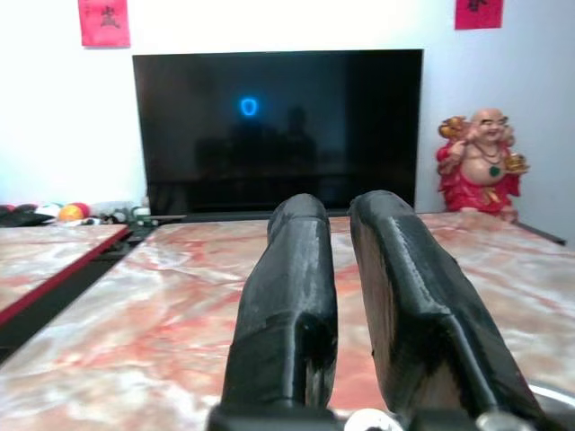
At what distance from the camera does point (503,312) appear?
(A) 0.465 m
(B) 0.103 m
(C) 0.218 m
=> (A)
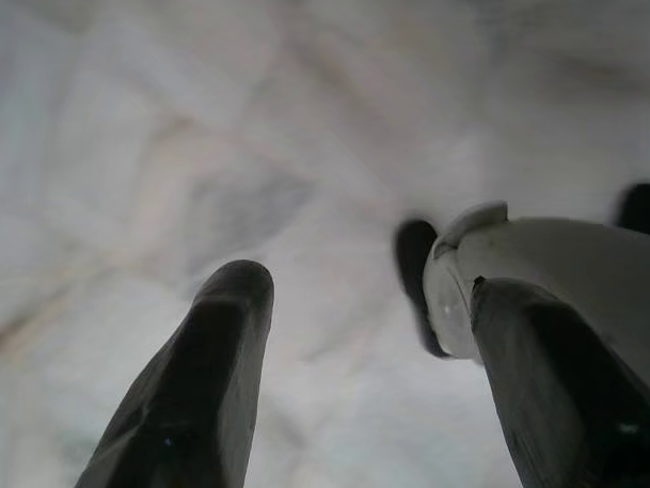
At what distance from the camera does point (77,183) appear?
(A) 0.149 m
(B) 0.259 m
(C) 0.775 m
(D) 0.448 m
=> (C)
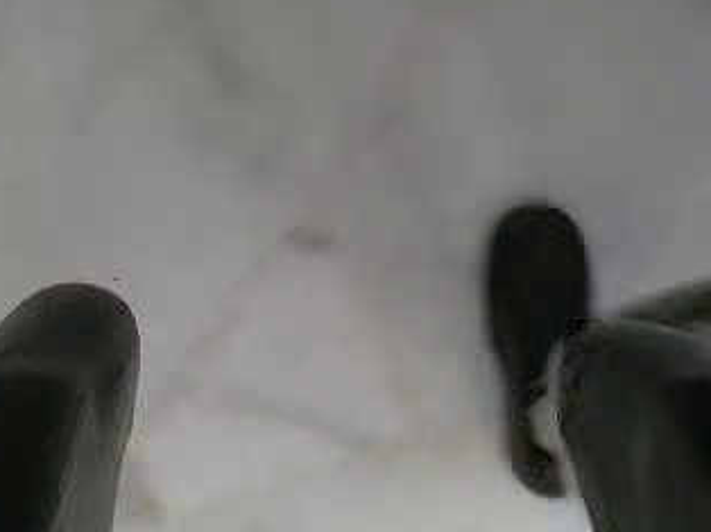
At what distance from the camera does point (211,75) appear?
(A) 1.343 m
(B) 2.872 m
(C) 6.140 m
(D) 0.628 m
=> (D)
